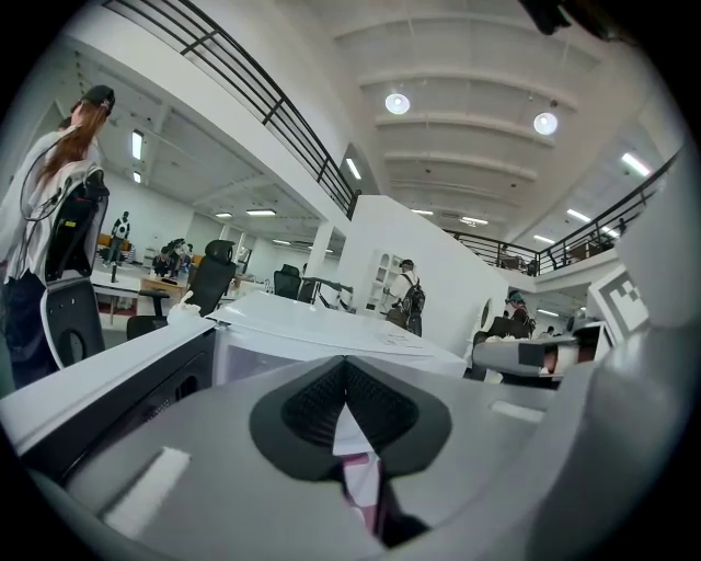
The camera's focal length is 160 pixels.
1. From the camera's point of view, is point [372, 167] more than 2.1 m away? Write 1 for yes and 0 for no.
1
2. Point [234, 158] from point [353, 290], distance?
3.33 m
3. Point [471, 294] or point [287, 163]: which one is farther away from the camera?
Point [471, 294]
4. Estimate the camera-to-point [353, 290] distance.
3.60 m
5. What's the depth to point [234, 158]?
2.00 m
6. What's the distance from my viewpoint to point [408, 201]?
5.35 m
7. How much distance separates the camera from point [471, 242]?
4.22 m
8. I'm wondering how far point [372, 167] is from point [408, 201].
1.76 m
